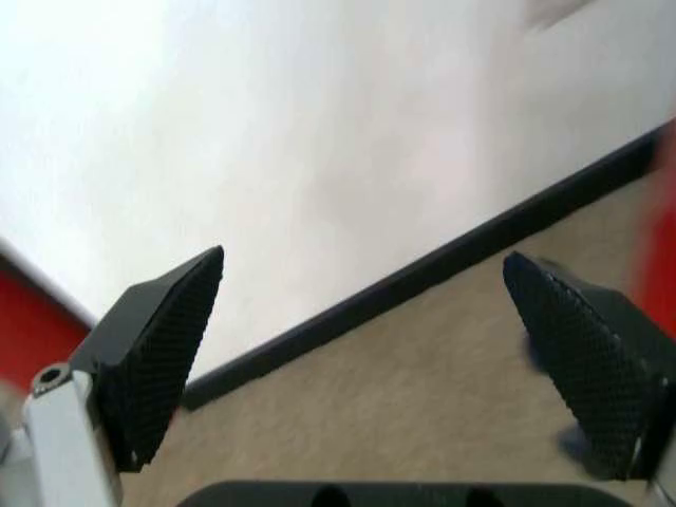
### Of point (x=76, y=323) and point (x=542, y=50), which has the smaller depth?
point (x=542, y=50)

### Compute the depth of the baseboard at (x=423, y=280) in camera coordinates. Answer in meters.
0.513

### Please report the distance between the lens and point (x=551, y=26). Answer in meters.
0.361

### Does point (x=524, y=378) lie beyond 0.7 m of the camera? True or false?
false

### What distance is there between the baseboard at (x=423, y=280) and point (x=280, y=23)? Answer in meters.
0.325

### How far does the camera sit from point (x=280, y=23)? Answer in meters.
0.330

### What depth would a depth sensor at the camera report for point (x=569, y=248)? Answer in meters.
0.459

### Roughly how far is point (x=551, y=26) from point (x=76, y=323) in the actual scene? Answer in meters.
0.682

